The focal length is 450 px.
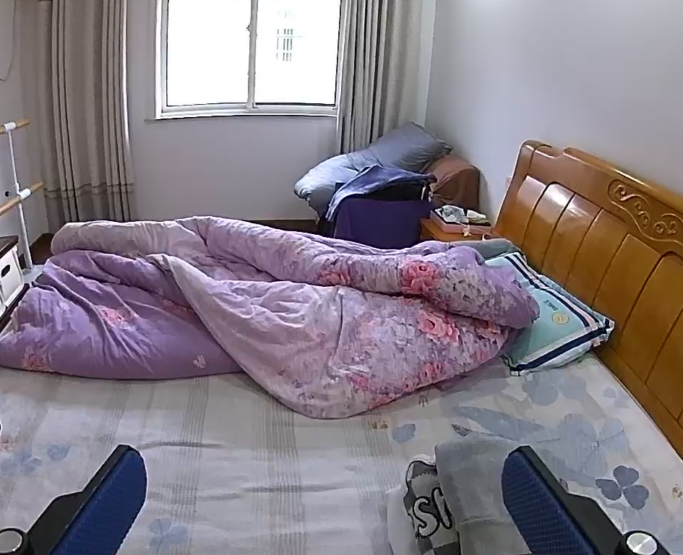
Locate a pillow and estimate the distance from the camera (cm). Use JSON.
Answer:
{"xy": [560, 326], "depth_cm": 134.6}

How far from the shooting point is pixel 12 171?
2.233 m

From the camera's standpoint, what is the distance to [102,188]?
120.16 inches

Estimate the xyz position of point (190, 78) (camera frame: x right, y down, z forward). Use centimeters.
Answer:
(-115.2, -159.1, 310.0)

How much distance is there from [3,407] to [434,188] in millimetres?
2479

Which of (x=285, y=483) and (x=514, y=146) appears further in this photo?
(x=514, y=146)

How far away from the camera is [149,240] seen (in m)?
1.548

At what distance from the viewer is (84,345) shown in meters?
1.082

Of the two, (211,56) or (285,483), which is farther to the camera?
(211,56)

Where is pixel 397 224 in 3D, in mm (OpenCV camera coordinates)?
(321, -309, 2547)

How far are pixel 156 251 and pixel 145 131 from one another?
2023 mm

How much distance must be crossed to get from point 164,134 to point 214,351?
2550 mm

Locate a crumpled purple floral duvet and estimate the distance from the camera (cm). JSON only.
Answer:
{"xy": [278, 311], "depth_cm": 123.1}

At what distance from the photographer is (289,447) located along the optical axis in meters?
0.957

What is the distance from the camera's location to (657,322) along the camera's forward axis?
1114 millimetres

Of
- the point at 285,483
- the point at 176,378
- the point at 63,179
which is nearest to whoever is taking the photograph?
the point at 285,483

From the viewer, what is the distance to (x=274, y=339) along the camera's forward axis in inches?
45.59

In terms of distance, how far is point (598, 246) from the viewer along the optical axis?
4.737 feet

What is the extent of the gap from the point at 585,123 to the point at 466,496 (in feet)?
5.571
